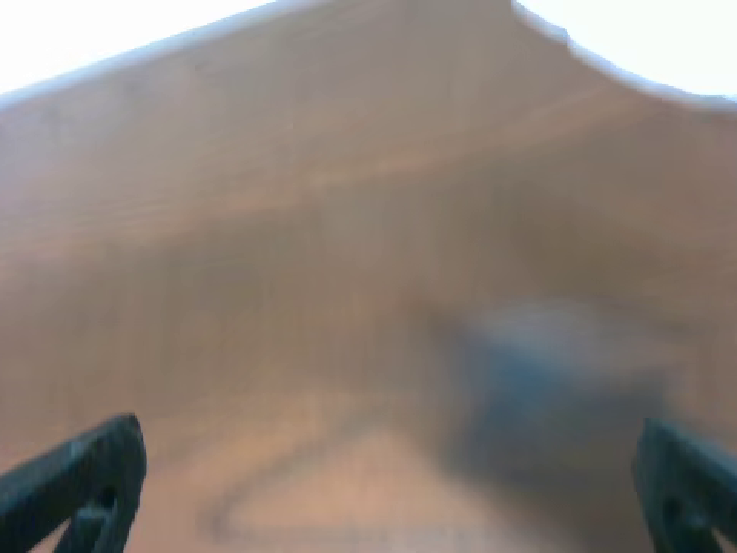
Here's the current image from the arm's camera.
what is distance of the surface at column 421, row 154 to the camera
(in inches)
Approximately 15.5 inches
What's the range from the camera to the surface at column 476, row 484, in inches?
Approximately 9.8 inches
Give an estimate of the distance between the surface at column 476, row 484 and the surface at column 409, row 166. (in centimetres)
Approximately 24.0 centimetres
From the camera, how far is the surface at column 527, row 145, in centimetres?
Approximately 36.7 centimetres
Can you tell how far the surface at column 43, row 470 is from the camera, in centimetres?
Approximately 7.2 centimetres
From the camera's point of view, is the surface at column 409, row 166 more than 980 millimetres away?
No
